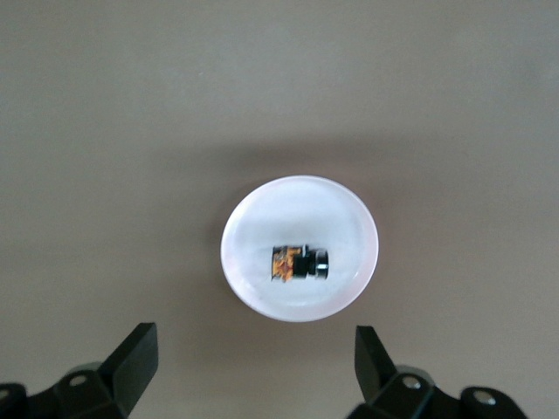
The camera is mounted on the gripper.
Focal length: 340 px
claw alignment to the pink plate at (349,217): 0.094 m to the right and 0.023 m up
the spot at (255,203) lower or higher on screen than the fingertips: higher
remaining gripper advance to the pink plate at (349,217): 0.243 m
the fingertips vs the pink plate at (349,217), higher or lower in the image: lower
